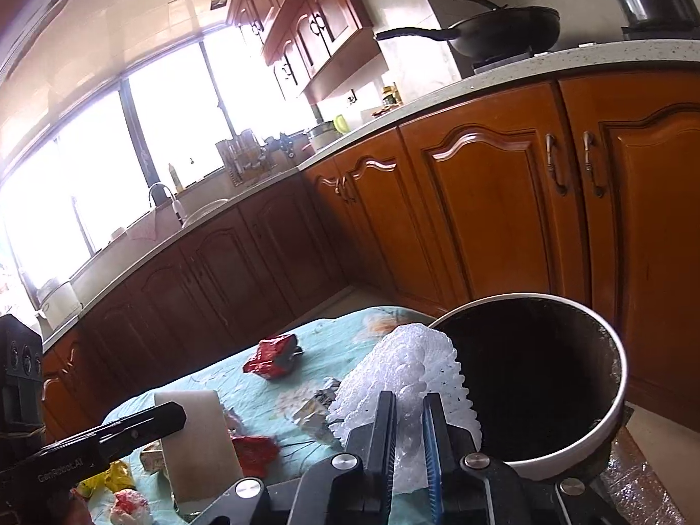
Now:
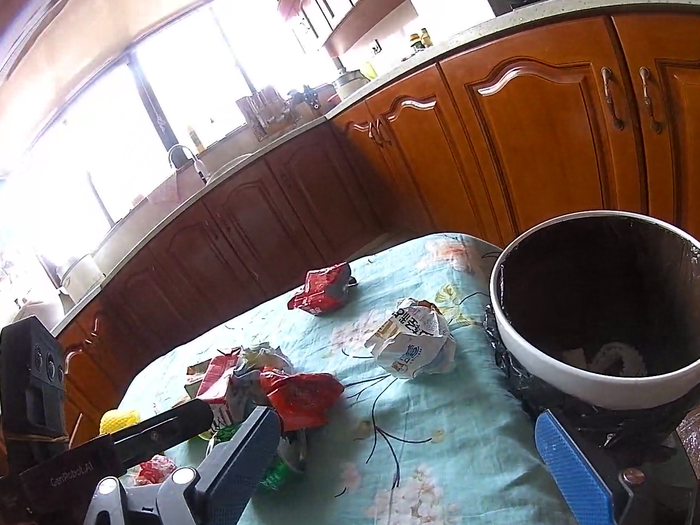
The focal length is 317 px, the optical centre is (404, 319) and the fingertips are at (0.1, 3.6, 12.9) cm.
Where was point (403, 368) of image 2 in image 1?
[323, 438]
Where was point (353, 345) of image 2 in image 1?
[293, 410]
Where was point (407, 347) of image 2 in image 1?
[322, 424]
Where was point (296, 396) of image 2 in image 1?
[242, 453]
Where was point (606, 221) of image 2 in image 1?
[522, 303]
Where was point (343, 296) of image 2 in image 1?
[288, 365]
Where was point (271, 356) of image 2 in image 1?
[226, 417]
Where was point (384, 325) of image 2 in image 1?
[309, 402]
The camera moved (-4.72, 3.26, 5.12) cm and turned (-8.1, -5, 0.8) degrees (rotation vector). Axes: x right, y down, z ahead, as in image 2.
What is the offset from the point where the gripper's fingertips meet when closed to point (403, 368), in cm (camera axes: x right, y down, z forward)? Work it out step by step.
Same point in image 1: (323, 438)
Lens distortion: too large to triangulate
Estimated depth: about 22.6 cm
Right of the camera = (x - centre x) * depth / focal length = (403 - 404) * 22.6 / 317 = -0.1 cm
Down from the camera = (y - centre y) * depth / focal length = (368 - 319) * 22.6 / 317 = 3.5 cm
Offset = (right, down, depth) - fingertips = (-0.1, 3.5, 22.6) - (0.1, 3.6, 12.9) = (-0.2, -0.1, 9.7) cm
Is that point where the fingertips would close? no
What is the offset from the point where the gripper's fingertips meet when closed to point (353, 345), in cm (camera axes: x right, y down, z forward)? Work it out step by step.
Same point in image 1: (293, 410)
Lens distortion: too large to triangulate
Estimated depth: about 31.0 cm
Right of the camera = (x - centre x) * depth / focal length = (353 - 404) * 31.0 / 317 = -5.0 cm
Down from the camera = (y - centre y) * depth / focal length = (345 - 319) * 31.0 / 317 = 2.5 cm
Offset = (right, down, depth) - fingertips = (-5.0, 2.5, 31.0) - (0.1, 3.6, 12.9) = (-5.1, -1.1, 18.1) cm
Is that point where the fingertips would close? no
